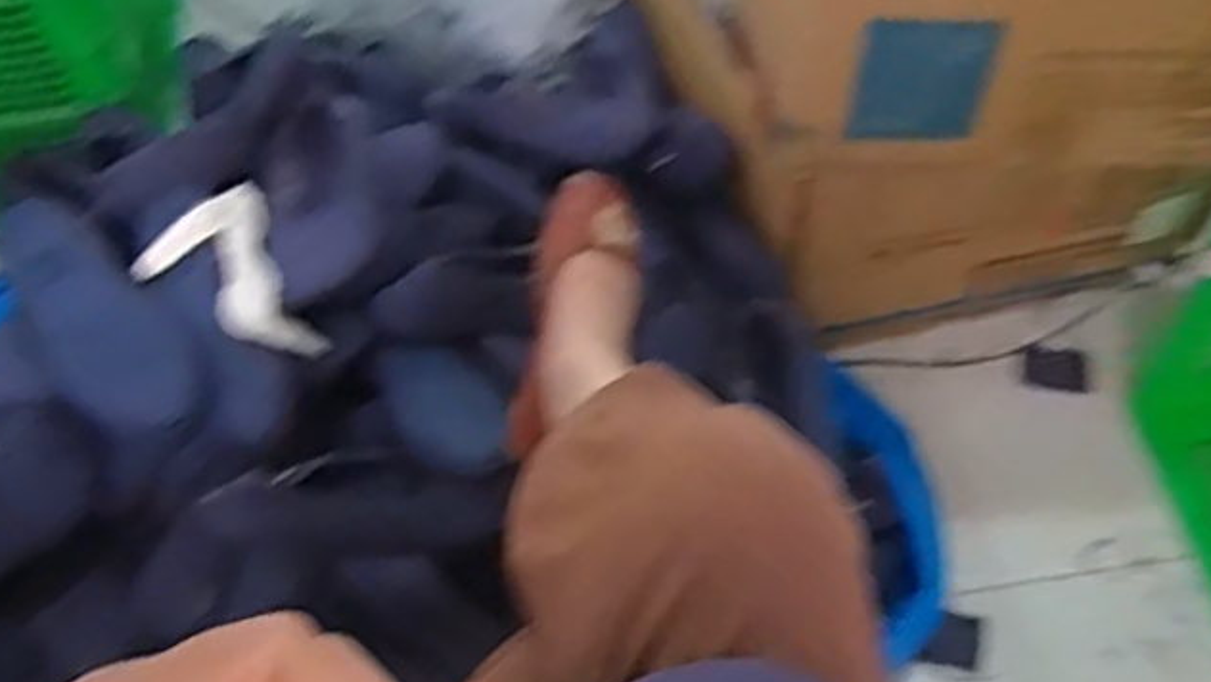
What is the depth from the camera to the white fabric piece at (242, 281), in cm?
92.5
